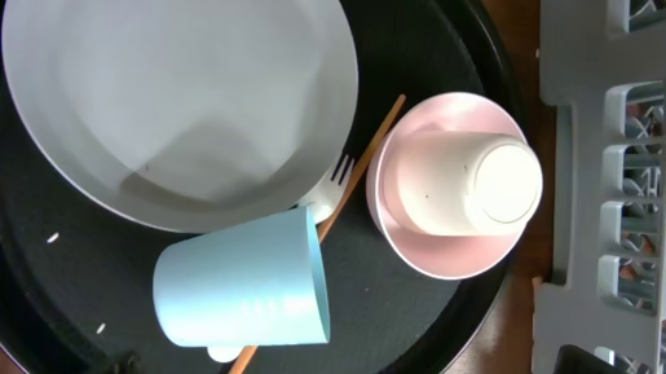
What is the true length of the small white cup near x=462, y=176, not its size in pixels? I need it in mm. around 94 mm
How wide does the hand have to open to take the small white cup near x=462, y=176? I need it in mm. around 61 mm
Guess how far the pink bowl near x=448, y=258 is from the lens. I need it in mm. around 284 mm
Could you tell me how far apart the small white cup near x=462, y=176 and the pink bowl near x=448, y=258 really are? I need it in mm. around 69 mm
